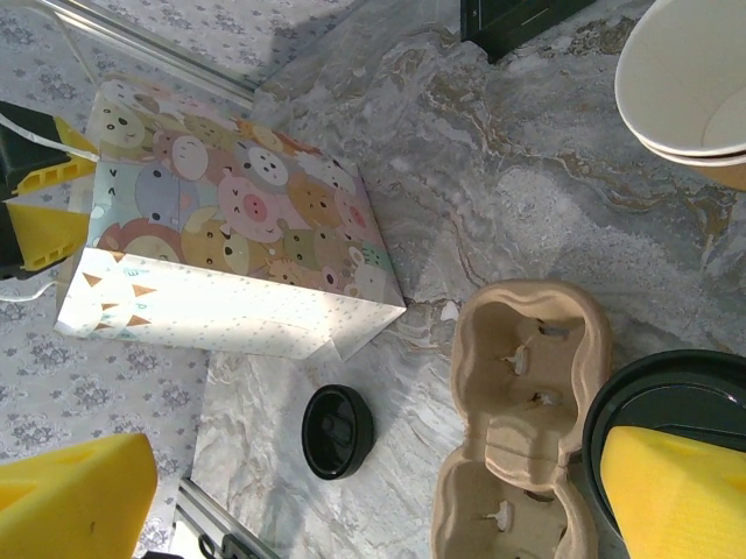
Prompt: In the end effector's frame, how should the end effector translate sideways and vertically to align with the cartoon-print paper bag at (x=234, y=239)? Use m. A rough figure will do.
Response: Left by 0.10 m, down by 0.04 m

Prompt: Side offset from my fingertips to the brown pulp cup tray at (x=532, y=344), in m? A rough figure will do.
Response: Right by 0.11 m

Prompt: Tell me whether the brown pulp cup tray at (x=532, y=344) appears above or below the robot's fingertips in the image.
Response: Above

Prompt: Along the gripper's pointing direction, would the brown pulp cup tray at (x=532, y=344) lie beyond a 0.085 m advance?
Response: Yep

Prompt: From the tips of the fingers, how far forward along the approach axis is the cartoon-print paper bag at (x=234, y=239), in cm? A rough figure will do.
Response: 25 cm

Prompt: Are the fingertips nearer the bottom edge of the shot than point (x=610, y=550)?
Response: Nope

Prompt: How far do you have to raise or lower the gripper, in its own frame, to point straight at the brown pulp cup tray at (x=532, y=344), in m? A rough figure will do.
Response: Down by 0.11 m

